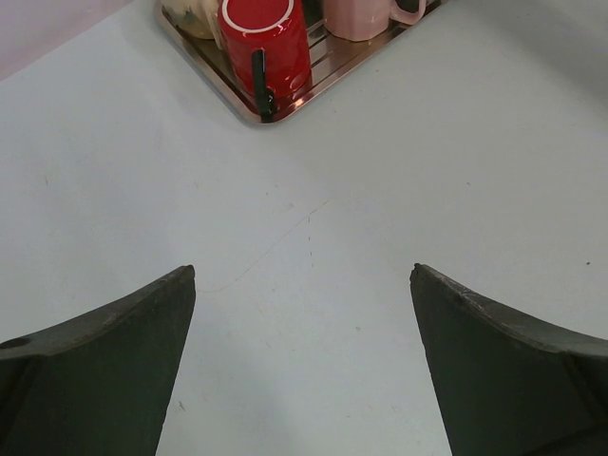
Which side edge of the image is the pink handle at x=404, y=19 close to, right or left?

right

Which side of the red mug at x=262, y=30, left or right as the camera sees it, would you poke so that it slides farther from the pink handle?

right

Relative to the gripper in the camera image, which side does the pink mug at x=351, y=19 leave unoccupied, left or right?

left

